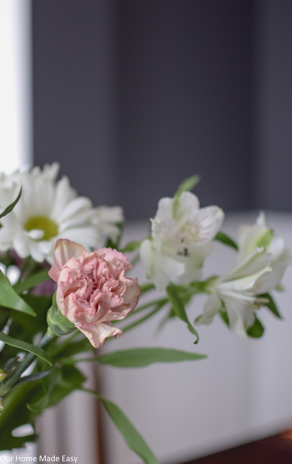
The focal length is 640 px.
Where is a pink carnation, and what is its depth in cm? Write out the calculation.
Pixel: (93, 288)
Edges: (66, 239), (118, 337)
Size in the image = √((118 − 66)² + (337 − 239)²) = 111 px
Actual size ≈ 5.0 cm
Distance from the camera = focal length × actual size ÷ size in the image = 640 × 5.0 ÷ 111 = 28.8 cm
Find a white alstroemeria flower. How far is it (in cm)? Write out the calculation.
Pixel: (180, 240)
Edges: (157, 286), (198, 199)
Size in the image = √((198 − 157)² + (286 − 199)²) = 96 px
Actual size ≈ 5.9 cm
Distance from the camera = focal length × actual size ÷ size in the image = 640 × 5.9 ÷ 96 = 39.3 cm
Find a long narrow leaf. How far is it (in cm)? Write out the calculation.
Pixel: (142, 356)
Edges: (68, 360), (205, 355)
Size in the image = √((205 − 68)² + (360 − 355)²) = 137 px
Actual size ≈ 9.3 cm
Distance from the camera = focal length × actual size ÷ size in the image = 640 × 9.3 ÷ 137 = 43.4 cm
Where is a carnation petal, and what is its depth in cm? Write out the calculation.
Pixel: (99, 333)
Edges: (77, 328), (122, 333)
Size in the image = √((122 − 77)² + (333 − 328)²) = 45 px
Actual size ≈ 2.0 cm
Distance from the camera = focal length × actual size ÷ size in the image = 640 × 2.0 ÷ 45 = 28.4 cm
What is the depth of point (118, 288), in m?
0.292
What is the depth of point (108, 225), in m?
0.449
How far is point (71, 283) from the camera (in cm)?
28.7
